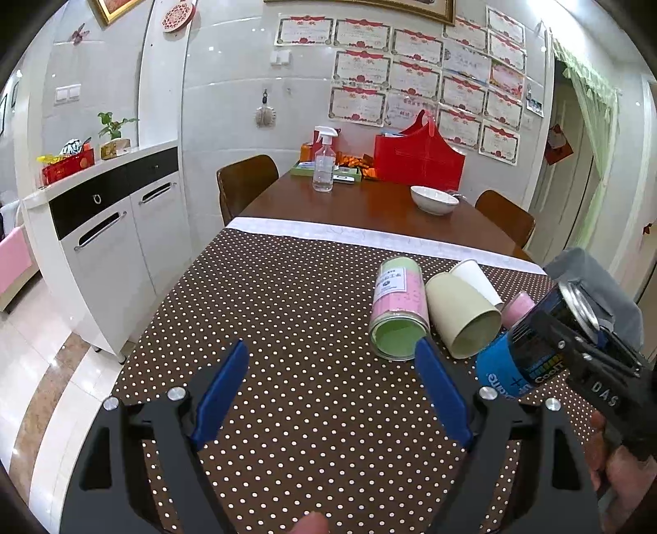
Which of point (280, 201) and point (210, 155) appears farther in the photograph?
point (210, 155)

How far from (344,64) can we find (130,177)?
1.125m

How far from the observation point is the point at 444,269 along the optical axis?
1.504 feet

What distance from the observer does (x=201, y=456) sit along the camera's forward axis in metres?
0.154

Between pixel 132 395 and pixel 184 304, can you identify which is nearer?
pixel 132 395

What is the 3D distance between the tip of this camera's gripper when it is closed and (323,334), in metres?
0.169

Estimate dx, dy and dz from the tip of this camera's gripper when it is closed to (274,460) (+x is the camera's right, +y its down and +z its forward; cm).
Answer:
(-4.7, 12.2, 3.7)

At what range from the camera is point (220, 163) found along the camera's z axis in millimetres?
1210

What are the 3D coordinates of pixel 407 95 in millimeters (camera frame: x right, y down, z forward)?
(377, -879, 971)

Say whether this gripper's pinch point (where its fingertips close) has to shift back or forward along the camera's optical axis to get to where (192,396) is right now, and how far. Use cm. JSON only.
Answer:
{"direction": "back", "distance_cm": 6.1}

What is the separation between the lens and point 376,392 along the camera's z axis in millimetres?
237

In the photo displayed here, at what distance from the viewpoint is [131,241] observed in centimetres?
90.2

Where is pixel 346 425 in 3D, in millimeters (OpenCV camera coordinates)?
(15, 140, 205)

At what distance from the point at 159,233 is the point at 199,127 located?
0.627 meters

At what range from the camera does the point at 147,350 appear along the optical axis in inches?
9.01

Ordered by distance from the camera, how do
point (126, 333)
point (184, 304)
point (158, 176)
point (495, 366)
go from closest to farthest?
point (495, 366), point (184, 304), point (126, 333), point (158, 176)

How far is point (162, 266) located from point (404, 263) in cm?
136.1

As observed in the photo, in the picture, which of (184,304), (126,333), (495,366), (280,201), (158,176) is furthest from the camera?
(158,176)

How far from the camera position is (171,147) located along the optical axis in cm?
105.8

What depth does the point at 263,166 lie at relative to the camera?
36.76 inches

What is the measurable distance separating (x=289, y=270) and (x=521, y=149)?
1.519 meters

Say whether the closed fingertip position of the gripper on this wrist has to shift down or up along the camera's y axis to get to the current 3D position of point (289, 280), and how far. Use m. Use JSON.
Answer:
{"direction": "up", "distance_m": 0.026}

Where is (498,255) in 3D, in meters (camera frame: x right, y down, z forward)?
(0.432, -0.050, 0.546)

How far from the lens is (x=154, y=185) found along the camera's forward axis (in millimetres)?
997

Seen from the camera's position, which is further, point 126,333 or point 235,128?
point 235,128

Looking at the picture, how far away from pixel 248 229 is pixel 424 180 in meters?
0.853

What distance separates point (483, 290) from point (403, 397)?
195 mm
